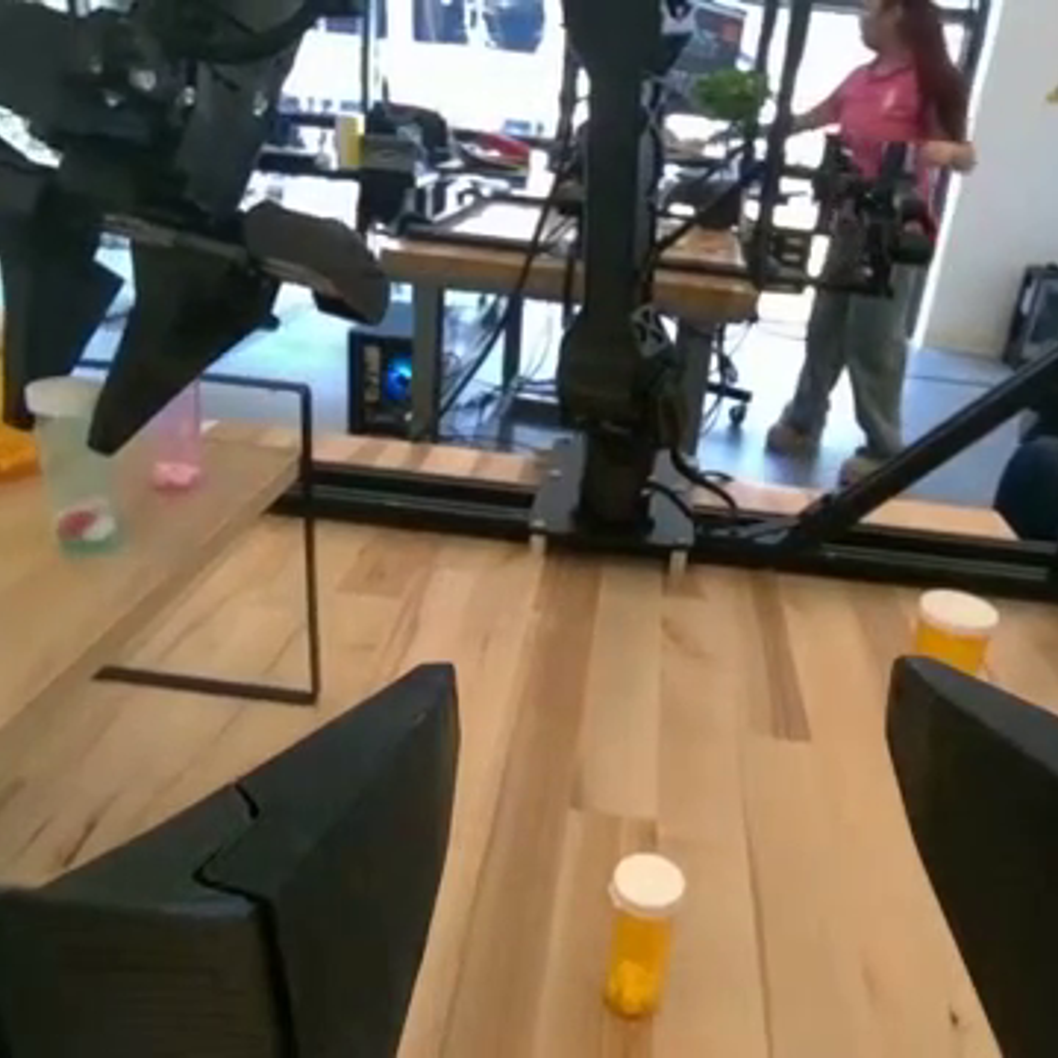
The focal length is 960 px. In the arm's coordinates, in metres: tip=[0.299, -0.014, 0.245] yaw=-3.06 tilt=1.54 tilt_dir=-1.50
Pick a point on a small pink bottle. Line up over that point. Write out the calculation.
Small pink bottle: pixel (186, 442)
Spot straight below the gripper: below the image
Offset right in the image ≈ -0.177 m
Offset up in the image ≈ 0.309 m
Image right, in the arm's axes = (cos(yaw), sin(yaw)) = (cos(-3.06), sin(-3.06)) = (-0.997, -0.082)
Image up, in the arm's axes = (-sin(yaw), cos(yaw)) = (0.082, -0.997)
Move = offset right · image right + offset up · image up = -0.177 · (-0.997, -0.082) + 0.309 · (0.082, -0.997) = (0.202, -0.294) m
Goal = tip + move = (0.299, -0.014) + (0.202, -0.294) = (0.501, -0.308) m
Length of the move = √(0.202² + (-0.294)²) = 0.357 m
Lined up before moving (within 0.02 m)? 0.357 ≥ 0.02, so no
